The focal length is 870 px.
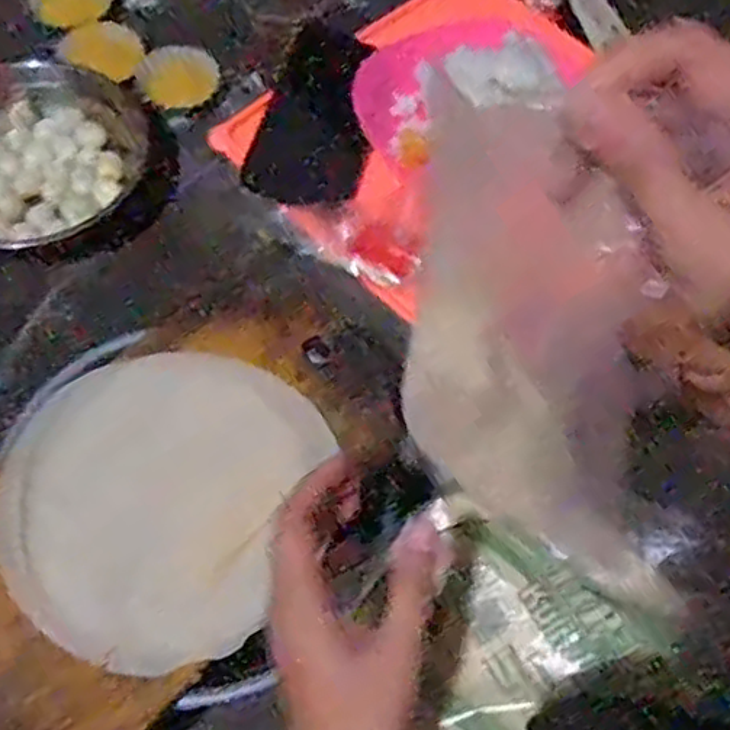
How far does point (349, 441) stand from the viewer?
0.539 metres

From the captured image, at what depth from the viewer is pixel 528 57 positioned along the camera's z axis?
0.686m

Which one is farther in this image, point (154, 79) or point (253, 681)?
point (154, 79)

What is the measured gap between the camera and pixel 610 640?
453mm

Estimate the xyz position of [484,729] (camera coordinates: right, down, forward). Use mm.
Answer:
(62, 190, 450)

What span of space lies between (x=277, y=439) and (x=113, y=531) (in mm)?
110

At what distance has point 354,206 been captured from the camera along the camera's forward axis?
64.3 cm

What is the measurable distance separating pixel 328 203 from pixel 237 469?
225mm

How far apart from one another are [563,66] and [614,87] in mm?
488

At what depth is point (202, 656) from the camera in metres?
0.474

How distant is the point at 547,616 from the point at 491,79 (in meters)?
0.410

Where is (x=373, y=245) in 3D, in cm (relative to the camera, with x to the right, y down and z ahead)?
(0.6, -8.5, 62.2)

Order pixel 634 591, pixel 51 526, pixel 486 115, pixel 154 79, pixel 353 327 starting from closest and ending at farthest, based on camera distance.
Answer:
pixel 634 591
pixel 51 526
pixel 353 327
pixel 486 115
pixel 154 79

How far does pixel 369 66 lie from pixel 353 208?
13.1 cm

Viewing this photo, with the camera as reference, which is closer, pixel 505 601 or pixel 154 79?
pixel 505 601

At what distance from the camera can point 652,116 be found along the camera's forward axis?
0.863 feet

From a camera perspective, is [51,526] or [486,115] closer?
[51,526]

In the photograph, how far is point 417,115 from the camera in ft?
2.209

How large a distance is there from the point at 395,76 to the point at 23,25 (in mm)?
345

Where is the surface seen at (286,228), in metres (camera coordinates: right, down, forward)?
(-0.057, -0.099, 0.637)

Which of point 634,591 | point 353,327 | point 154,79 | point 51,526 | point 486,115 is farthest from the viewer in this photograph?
point 154,79

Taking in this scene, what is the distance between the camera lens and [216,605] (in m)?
0.487

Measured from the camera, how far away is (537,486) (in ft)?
1.547
